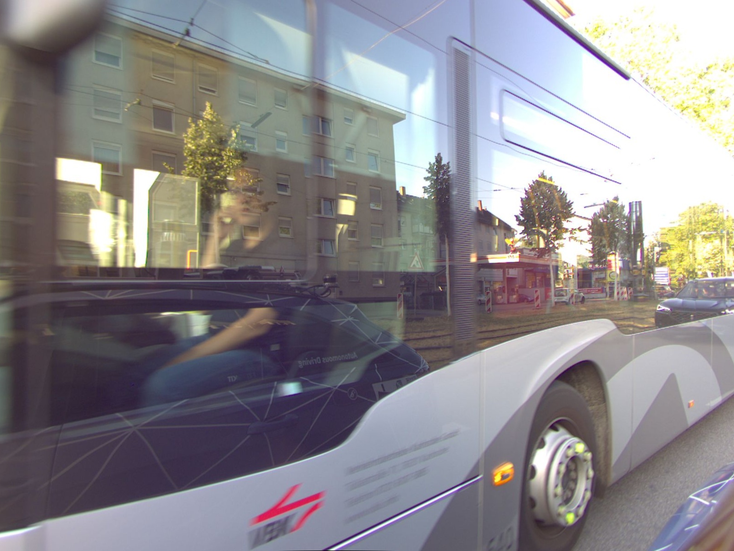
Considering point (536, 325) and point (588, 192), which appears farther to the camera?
point (588, 192)

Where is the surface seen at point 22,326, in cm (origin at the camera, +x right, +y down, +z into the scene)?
(-215, 30, 272)

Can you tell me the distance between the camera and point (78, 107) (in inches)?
43.0

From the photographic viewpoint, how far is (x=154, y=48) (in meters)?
1.12

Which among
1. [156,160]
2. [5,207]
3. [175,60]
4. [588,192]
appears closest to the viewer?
[156,160]

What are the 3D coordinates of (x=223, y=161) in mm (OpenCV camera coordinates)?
(-346, -265, 1074)

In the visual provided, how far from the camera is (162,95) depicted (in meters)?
1.06

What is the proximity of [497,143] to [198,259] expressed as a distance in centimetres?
136

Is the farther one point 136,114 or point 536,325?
point 536,325

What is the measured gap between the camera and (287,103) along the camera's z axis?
4.32 feet

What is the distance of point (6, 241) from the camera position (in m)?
2.64

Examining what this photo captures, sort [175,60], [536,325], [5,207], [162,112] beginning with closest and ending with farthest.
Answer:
[175,60] < [162,112] < [5,207] < [536,325]

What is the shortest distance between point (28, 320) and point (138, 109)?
248cm

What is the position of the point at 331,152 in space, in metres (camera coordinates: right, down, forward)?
(-0.12, -0.40, 1.53)

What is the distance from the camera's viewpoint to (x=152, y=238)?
988 millimetres

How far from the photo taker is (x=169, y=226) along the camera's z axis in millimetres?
990

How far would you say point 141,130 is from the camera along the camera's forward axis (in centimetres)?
102

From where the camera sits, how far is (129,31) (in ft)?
3.27

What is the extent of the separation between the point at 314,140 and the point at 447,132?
55 cm

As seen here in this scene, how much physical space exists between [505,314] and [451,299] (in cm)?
229

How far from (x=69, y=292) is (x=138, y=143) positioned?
91cm

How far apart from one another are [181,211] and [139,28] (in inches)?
16.5

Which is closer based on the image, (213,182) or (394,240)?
(213,182)
